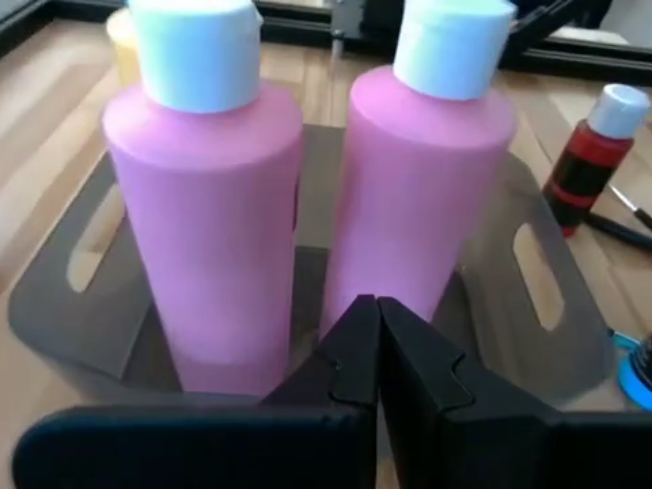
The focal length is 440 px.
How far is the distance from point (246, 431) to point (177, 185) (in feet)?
0.264

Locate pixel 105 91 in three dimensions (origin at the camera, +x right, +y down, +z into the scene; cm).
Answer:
(-19.1, -13.2, 38.5)

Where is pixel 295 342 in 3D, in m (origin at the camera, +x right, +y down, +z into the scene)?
(-0.015, 0.050, 0.224)

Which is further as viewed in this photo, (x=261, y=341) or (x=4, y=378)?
(x=4, y=378)

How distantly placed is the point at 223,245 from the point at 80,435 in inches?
3.38

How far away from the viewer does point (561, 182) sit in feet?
0.916

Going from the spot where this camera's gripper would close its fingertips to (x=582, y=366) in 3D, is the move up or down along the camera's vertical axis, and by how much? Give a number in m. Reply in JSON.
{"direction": "down", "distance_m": 0.021}

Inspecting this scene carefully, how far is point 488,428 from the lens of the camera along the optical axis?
4.5 cm

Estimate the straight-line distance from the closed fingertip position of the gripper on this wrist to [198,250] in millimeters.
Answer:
52

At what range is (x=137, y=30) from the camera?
94 millimetres

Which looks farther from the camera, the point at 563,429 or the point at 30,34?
the point at 30,34

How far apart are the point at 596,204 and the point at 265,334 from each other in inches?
11.68

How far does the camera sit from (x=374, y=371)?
0.069 meters

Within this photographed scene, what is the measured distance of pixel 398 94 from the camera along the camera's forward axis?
0.118 meters

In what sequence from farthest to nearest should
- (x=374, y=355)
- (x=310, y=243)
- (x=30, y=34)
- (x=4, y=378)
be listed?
(x=30, y=34), (x=310, y=243), (x=4, y=378), (x=374, y=355)

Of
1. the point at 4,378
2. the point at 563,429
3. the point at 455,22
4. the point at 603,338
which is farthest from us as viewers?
the point at 4,378

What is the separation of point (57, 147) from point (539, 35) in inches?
18.93

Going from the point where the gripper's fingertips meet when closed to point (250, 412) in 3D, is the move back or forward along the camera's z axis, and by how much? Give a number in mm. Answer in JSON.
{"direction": "back", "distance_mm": 73}

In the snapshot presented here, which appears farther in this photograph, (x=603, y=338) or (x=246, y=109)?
(x=603, y=338)

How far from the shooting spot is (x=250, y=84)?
0.350 feet

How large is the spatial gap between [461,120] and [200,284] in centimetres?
8.6

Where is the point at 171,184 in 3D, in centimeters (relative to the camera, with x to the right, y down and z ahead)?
(-3.6, -1.4, 10.4)

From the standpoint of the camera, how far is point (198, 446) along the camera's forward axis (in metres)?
0.035

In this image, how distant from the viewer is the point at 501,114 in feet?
0.396

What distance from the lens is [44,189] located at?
29.1cm

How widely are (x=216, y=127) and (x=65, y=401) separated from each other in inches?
6.28

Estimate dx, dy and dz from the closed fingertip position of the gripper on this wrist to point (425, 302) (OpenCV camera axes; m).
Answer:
(0.024, 0.001, 0.052)
